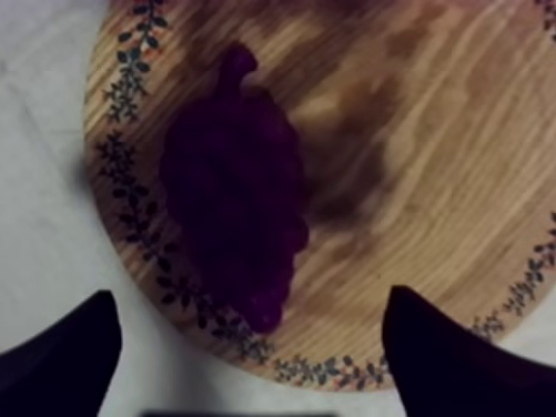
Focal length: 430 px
Tell me how far into the scene the spot at pixel (x=216, y=109) sits, measured from the camera.
[a] 32 cm [b] 17 cm [c] 61 cm
Answer:
[b] 17 cm
Tell me how far into the scene the round wooden board at (x=437, y=166) sits, measured from the camera.
[a] 15 cm [b] 10 cm [c] 22 cm
Answer:
[c] 22 cm
Tell me how far into the scene the spot at pixel (x=525, y=285) sits, measured from the camera.
[a] 11 cm [b] 23 cm
Answer:
[b] 23 cm
Tell me how far into the scene the spot at pixel (x=206, y=295) sits, measured from the camera.
[a] 23 cm [b] 12 cm
Answer:
[a] 23 cm
Tell me how far into the scene the spot at pixel (x=527, y=130) sits, measured from the camera.
[a] 22 cm [b] 35 cm
Answer:
[a] 22 cm
